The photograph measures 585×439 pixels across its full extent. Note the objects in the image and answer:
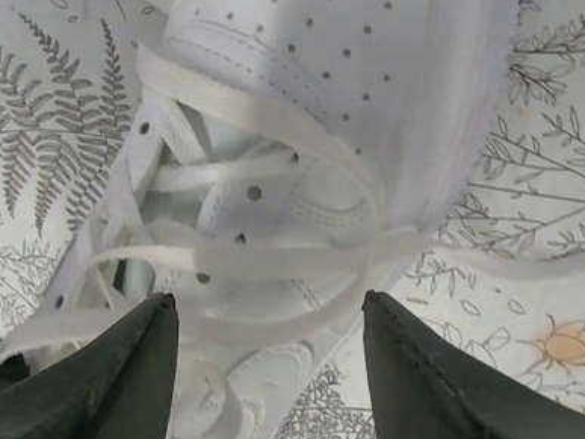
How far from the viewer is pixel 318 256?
0.577 ft

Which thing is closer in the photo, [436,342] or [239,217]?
[436,342]

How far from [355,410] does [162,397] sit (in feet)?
0.520

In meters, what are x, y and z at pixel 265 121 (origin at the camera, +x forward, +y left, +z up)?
(0.161, 0.007, 0.024)

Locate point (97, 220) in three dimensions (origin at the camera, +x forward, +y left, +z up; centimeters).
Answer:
(17.1, 5.2, 0.0)

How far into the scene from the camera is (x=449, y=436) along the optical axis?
77mm

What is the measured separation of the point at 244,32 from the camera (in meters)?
0.164

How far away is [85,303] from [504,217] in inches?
5.37

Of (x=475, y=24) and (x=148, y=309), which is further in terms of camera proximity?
(x=475, y=24)

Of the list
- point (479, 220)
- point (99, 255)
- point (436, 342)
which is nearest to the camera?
point (436, 342)

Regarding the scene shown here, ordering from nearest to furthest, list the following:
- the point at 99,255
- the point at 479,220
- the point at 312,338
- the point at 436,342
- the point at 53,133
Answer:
the point at 436,342 → the point at 99,255 → the point at 312,338 → the point at 479,220 → the point at 53,133

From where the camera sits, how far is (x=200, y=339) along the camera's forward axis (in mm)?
175

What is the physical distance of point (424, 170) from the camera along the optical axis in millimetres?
184

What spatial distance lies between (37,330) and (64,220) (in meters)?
0.155

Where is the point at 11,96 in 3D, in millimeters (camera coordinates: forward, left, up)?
(289, 126, 55)

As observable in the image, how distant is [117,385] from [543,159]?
6.33 inches

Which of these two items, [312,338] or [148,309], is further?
[312,338]

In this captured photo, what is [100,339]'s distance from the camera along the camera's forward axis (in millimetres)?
111

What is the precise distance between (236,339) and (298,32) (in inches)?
3.26

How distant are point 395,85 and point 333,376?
139 millimetres

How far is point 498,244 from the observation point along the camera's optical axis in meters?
0.223

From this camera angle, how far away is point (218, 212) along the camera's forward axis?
0.550 feet

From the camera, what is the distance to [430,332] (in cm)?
11.6
